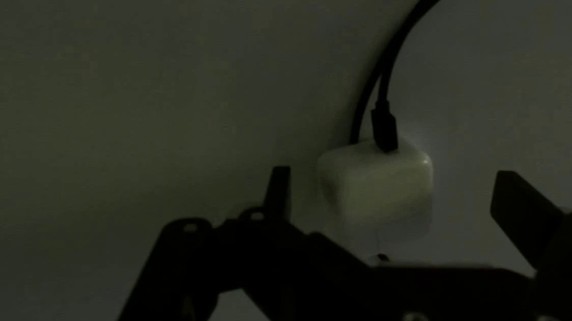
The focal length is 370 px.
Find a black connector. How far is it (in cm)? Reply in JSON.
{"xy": [383, 121], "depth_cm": 14.6}
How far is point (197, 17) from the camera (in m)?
0.145
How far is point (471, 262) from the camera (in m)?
0.217
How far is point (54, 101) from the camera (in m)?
0.150
